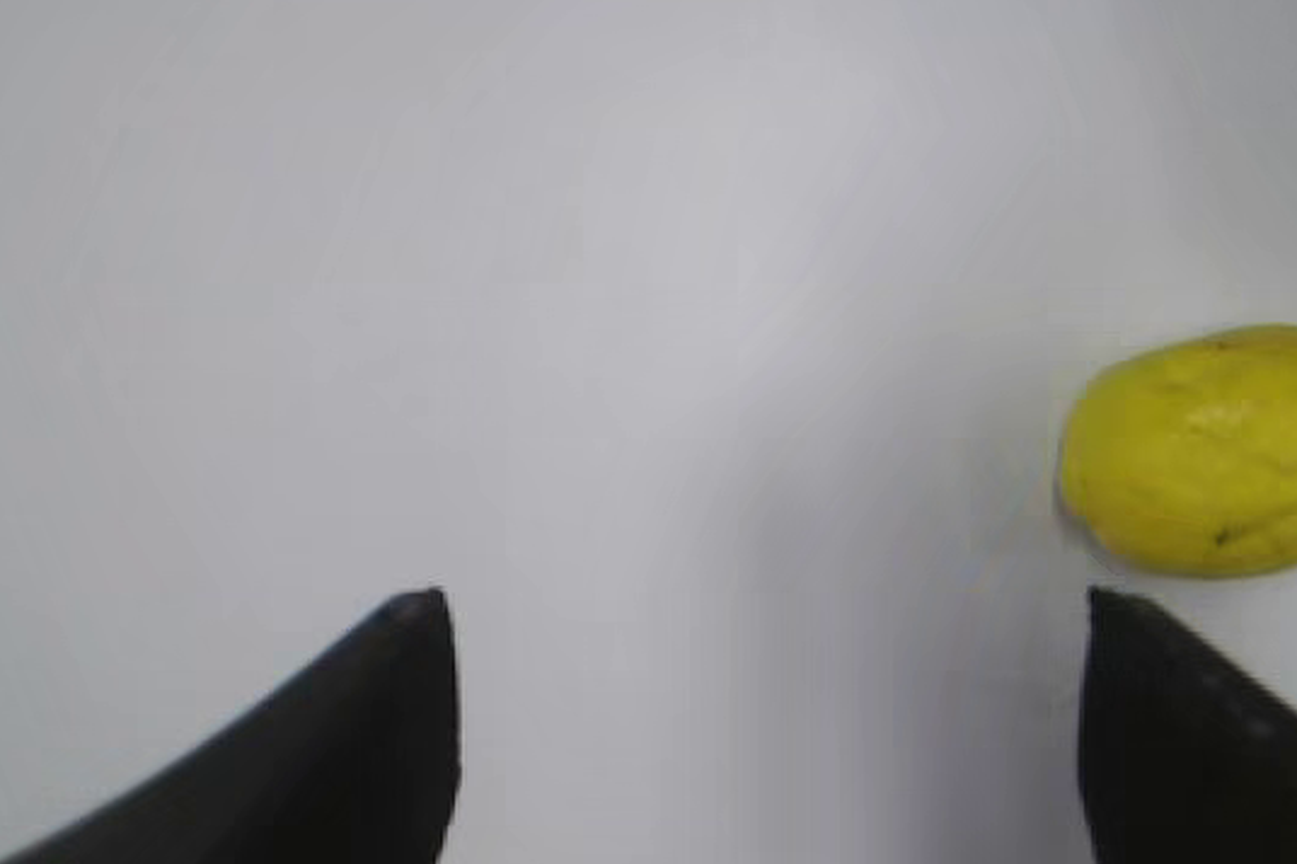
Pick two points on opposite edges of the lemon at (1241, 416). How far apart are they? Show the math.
Physical size ≈ 6.1 cm
Edge pixels: (1241, 327), (1241, 577)
Apparent size = 577 - 327 = 250 px
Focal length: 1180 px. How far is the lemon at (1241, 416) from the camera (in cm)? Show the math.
Distance = focal length * physical size / apparent size = 1180 * 6.1 / 250 = 28.8 cm
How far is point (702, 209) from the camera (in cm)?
35.7
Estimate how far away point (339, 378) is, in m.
0.373
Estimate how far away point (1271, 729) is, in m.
0.090
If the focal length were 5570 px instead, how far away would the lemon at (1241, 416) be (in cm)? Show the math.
Distance = focal length * physical size / apparent size = 5570 * 6.1 / 250 = 135.9 cm
